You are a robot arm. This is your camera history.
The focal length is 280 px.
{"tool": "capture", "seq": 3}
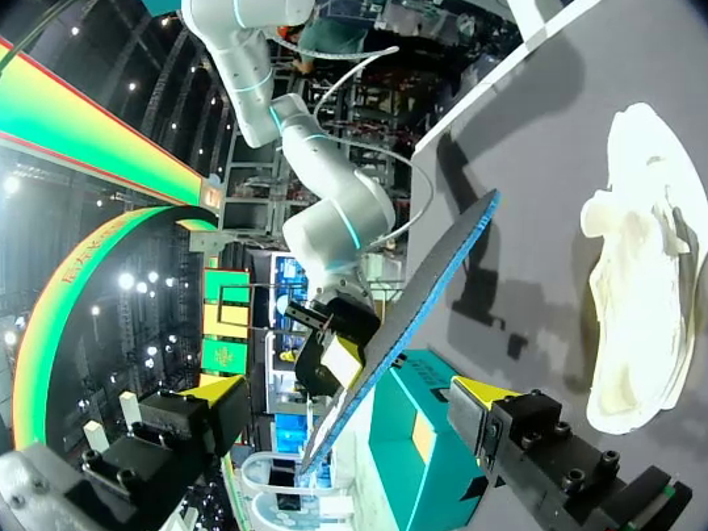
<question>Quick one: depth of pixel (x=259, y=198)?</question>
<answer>Pixel (x=259, y=198) sits about 2.17 m away.</answer>
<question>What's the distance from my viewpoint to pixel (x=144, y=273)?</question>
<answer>About 4.26 m from the camera.</answer>
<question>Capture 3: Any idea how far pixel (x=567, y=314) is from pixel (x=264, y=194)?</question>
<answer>roughly 2.27 m</answer>
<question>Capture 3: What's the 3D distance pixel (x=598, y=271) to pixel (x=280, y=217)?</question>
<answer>I'd say 2.26 m.</answer>
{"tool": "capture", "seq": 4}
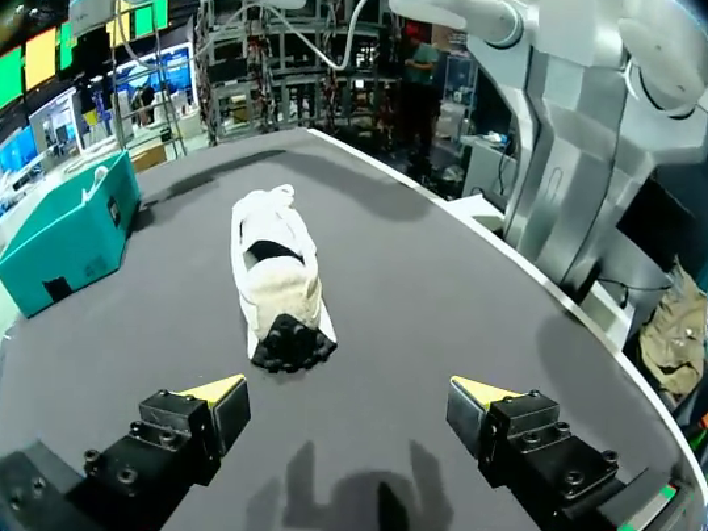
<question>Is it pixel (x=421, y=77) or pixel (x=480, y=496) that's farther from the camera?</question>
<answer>Pixel (x=421, y=77) sits farther back.</answer>
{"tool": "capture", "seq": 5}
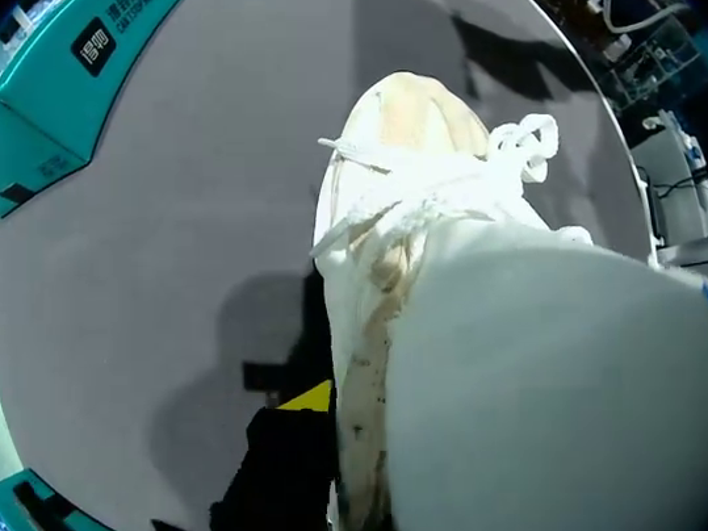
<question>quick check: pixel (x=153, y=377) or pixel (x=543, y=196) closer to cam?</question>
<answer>Pixel (x=153, y=377).</answer>
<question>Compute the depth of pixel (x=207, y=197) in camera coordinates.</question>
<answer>0.16 m, roughly.</answer>
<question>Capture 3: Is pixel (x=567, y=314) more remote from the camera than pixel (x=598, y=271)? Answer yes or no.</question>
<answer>Yes.</answer>
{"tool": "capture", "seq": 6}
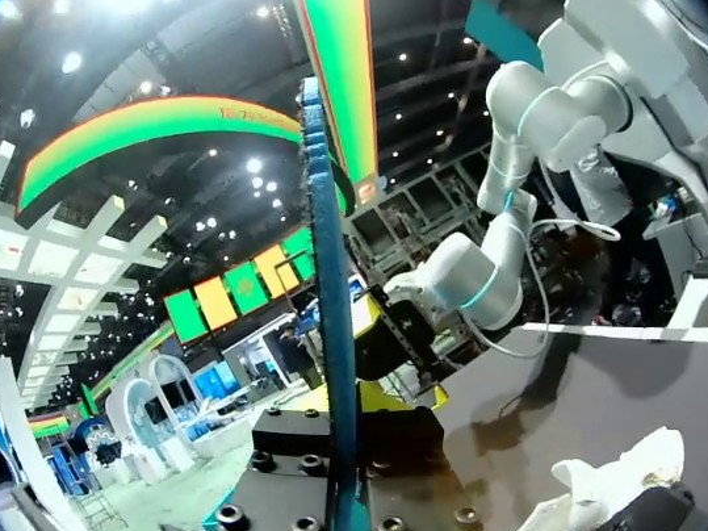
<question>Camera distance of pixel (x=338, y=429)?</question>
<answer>Looks like 0.07 m.</answer>
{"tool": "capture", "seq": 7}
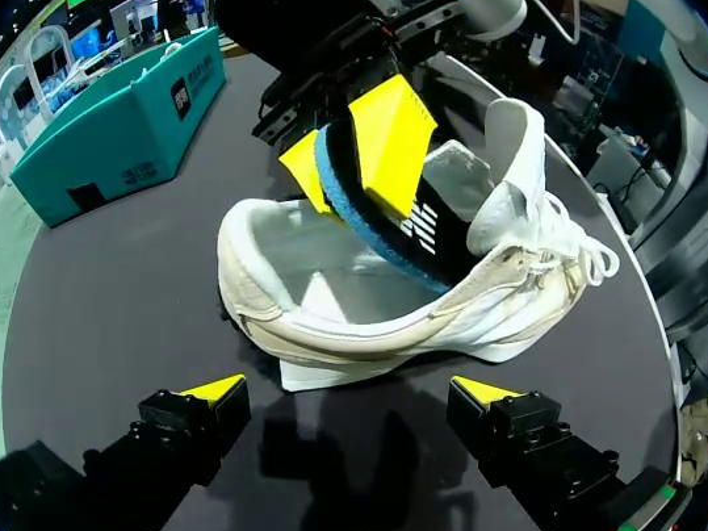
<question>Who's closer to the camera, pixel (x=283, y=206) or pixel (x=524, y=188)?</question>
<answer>The nearer one is pixel (x=524, y=188).</answer>
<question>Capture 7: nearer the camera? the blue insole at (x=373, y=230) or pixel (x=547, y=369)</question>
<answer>Looks like the blue insole at (x=373, y=230).</answer>
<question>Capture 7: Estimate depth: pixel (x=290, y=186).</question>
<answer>The camera is 0.27 m from pixel (x=290, y=186).</answer>
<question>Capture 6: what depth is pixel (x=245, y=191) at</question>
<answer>Somewhere near 5.46 m.</answer>
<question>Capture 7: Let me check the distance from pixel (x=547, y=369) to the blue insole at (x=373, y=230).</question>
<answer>Estimated: 0.21 m.</answer>
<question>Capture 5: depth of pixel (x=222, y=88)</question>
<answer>The camera is 0.17 m from pixel (x=222, y=88).</answer>
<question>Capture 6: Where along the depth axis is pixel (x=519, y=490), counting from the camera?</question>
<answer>About 0.24 m from the camera.</answer>
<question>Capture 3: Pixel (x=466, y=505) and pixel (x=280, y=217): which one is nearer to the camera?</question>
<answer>Pixel (x=466, y=505) is closer.</answer>
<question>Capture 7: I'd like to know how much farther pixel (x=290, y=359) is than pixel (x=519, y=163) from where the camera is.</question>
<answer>0.05 m more distance.</answer>
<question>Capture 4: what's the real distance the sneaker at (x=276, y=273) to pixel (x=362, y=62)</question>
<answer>2.80 m</answer>
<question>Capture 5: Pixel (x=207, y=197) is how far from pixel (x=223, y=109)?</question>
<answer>About 0.07 m.</answer>
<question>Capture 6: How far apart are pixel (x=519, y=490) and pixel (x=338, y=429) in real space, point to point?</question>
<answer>It's about 0.40 m.</answer>
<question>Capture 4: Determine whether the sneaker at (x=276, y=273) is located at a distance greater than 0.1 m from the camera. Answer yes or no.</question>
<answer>Yes.</answer>
